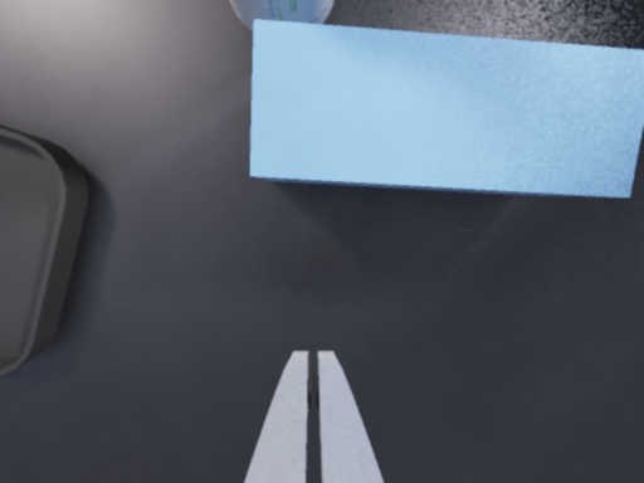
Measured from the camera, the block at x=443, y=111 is 125 millimeters away.
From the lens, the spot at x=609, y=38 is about 194 millimeters away.
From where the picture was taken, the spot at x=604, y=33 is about 194 millimeters away.
